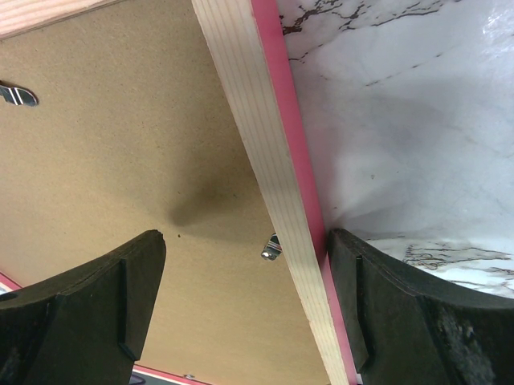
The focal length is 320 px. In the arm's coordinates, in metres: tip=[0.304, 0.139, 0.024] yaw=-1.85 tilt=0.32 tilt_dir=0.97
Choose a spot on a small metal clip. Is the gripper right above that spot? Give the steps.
Small metal clip: at (14, 95)
Going straight down, the gripper lands at: (248, 229)
Error right in the image ≈ -0.099 m
Error up in the image ≈ 0.059 m
Image right, in the arm's axes = (cos(yaw), sin(yaw)) = (cos(-1.85), sin(-1.85)) = (-0.276, -0.961)
Image up, in the arm's axes = (-sin(yaw), cos(yaw)) = (0.961, -0.276)
Move = error right × image right + error up × image up = -0.099 × (-0.276, -0.961) + 0.059 × (0.961, -0.276) = (0.084, 0.079) m
Target = tip + move = (0.304, 0.139) + (0.084, 0.079) = (0.388, 0.218) m
Length of the move = √(0.084² + 0.079²) = 0.115 m
Lined up (within 0.02 m)? 0.115 ≥ 0.02, so no
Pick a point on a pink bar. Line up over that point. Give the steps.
Pink bar: at (270, 34)
Going straight down, the gripper lands at: (248, 229)
Error right in the image ≈ 0.010 m
Error up in the image ≈ 0.090 m
Image right, in the arm's axes = (cos(yaw), sin(yaw)) = (cos(-1.85), sin(-1.85)) = (-0.276, -0.961)
Image up, in the arm's axes = (-sin(yaw), cos(yaw)) = (0.961, -0.276)
Move = error right × image right + error up × image up = 0.010 × (-0.276, -0.961) + 0.090 × (0.961, -0.276) = (0.084, -0.034) m
Target = tip + move = (0.304, 0.139) + (0.084, -0.034) = (0.388, 0.105) m
Length of the move = √(0.084² + (-0.034)²) = 0.091 m
Lined up before moving (within 0.02 m)? 0.091 ≥ 0.02, so no
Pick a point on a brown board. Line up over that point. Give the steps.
Brown board: at (129, 148)
Going straight down, the gripper lands at: (248, 229)
Error right in the image ≈ -0.052 m
Error up in the image ≈ 0.039 m
Image right, in the arm's axes = (cos(yaw), sin(yaw)) = (cos(-1.85), sin(-1.85)) = (-0.276, -0.961)
Image up, in the arm's axes = (-sin(yaw), cos(yaw)) = (0.961, -0.276)
Move = error right × image right + error up × image up = -0.052 × (-0.276, -0.961) + 0.039 × (0.961, -0.276) = (0.052, 0.039) m
Target = tip + move = (0.304, 0.139) + (0.052, 0.039) = (0.356, 0.178) m
Length of the move = √(0.052² + 0.039²) = 0.065 m
Lined up before moving (within 0.02 m)? 0.065 ≥ 0.02, so no
